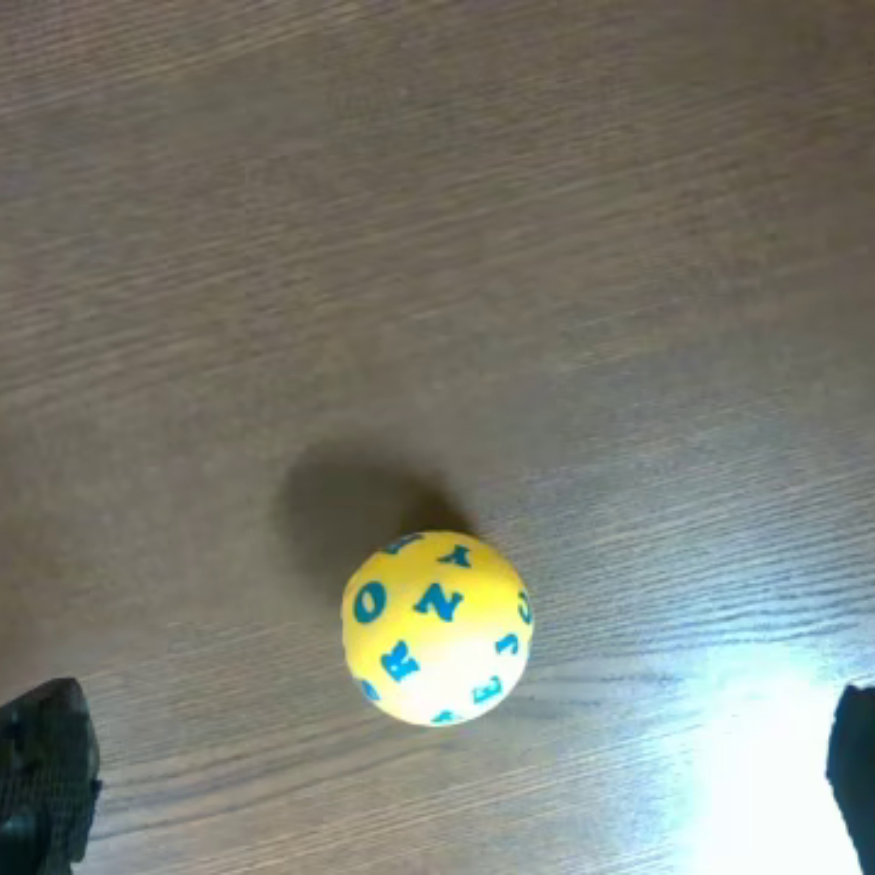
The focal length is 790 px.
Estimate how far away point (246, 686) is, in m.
0.308
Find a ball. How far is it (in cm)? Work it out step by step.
Pixel: (438, 608)
Endpoints: (436, 533), (436, 725)
Size in pixels = 725 - 533 = 192 px
Real size ≈ 6.1 cm
Distance from the camera = focal length × real size / size in pixels = 790 × 6.1 / 192 = 25.1 cm
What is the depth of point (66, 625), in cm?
29.9
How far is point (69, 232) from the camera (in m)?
0.281
